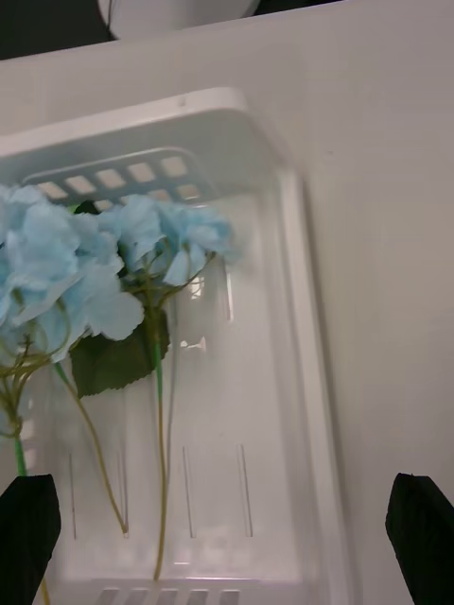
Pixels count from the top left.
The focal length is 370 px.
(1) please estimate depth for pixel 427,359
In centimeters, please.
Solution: Roughly 29.6 cm.
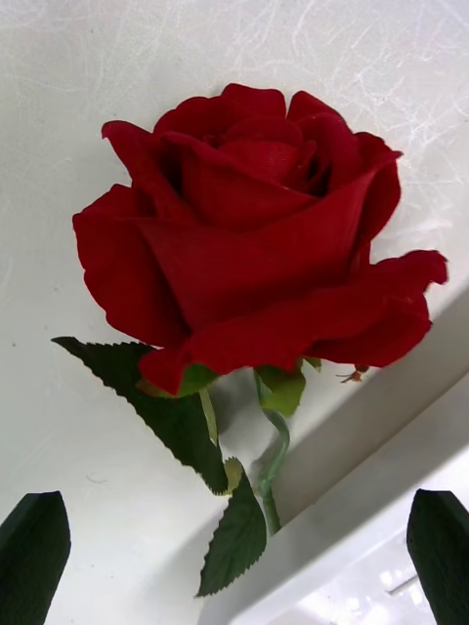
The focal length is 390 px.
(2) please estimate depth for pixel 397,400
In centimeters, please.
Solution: Roughly 15.2 cm.
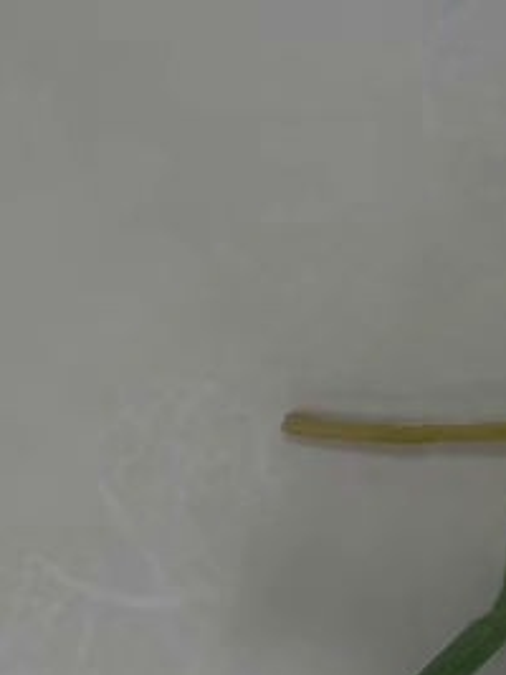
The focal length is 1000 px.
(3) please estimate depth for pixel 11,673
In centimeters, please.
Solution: Roughly 17.8 cm.
